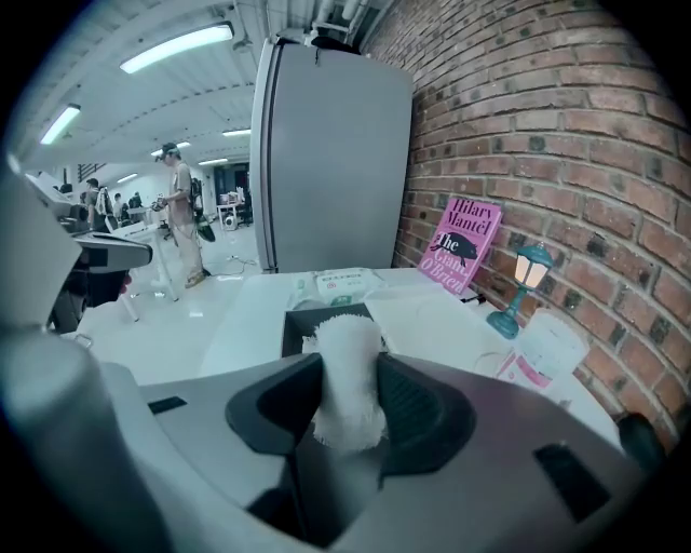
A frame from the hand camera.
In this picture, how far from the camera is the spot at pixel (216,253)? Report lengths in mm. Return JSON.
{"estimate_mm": 2326}
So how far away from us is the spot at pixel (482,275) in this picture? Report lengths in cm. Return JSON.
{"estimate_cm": 37.1}
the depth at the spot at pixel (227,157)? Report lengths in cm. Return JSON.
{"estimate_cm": 334.7}
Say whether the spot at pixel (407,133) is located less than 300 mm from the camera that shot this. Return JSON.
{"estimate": false}
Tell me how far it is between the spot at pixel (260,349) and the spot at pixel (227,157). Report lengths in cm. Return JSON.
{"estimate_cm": 562.1}
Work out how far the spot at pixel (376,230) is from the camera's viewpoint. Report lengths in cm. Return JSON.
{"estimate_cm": 62.8}
